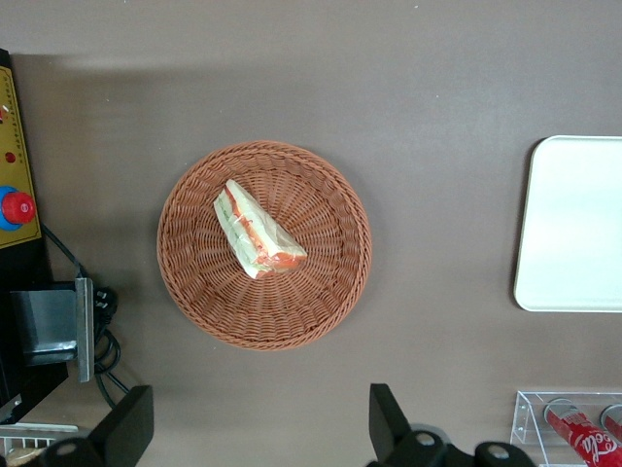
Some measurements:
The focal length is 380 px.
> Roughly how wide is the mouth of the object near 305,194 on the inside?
27.3 cm
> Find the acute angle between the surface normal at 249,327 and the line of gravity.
51°
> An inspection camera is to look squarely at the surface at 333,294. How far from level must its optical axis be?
36°
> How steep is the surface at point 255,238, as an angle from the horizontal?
39°
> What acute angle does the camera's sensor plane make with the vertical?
80°
